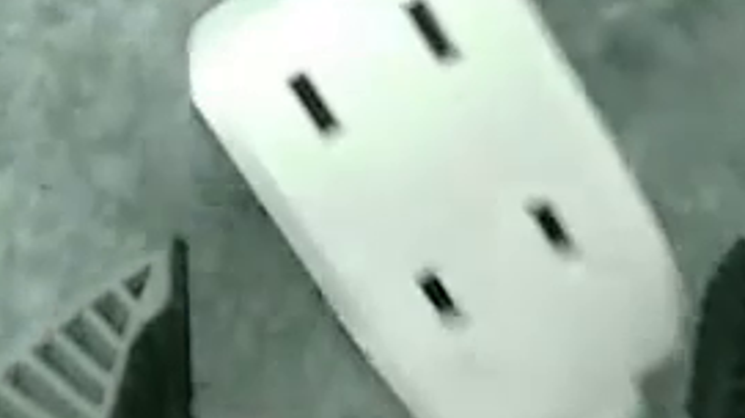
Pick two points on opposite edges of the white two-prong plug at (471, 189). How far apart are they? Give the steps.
Physical size ≈ 2.9 cm
Edges: (321, 284), (595, 111)
Size in the image = √((595 − 321)² + (284 − 111)²) = 324 px
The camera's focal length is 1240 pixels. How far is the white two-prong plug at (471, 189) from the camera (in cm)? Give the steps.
Depth = focal length × physical size ÷ size in the image = 1240 × 2.9 ÷ 324 = 11.1 cm
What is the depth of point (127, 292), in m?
0.116
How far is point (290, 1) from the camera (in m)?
0.107
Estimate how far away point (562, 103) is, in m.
0.111
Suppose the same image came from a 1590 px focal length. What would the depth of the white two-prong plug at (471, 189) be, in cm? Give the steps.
Depth = focal length × physical size ÷ size in the image = 1590 × 2.9 ÷ 324 = 14.2 cm
